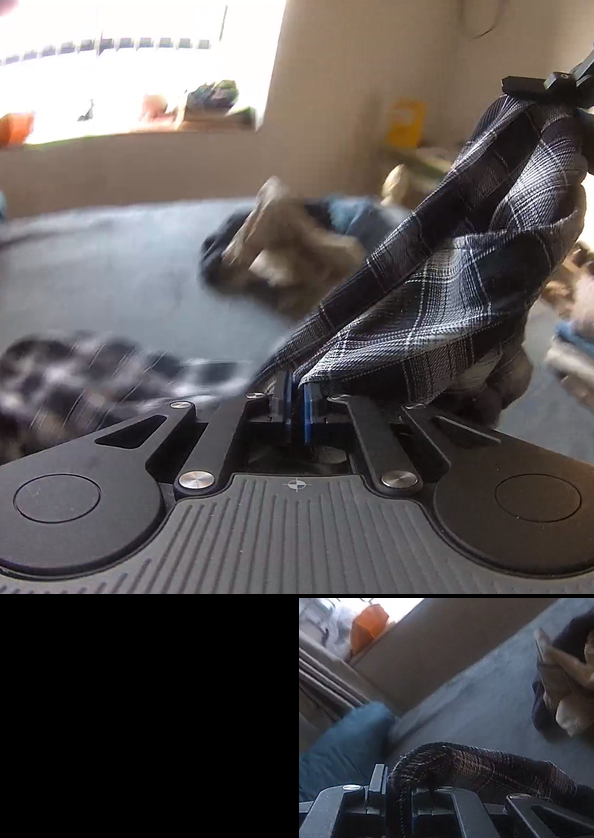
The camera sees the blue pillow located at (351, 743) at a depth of 36.4 in.
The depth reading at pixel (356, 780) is 34.1 in.
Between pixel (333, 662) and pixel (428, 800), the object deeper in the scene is pixel (333, 662).
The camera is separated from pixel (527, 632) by 34.6 in.
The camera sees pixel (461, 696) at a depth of 36.6 in.
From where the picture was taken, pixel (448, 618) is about 59.7 in away.
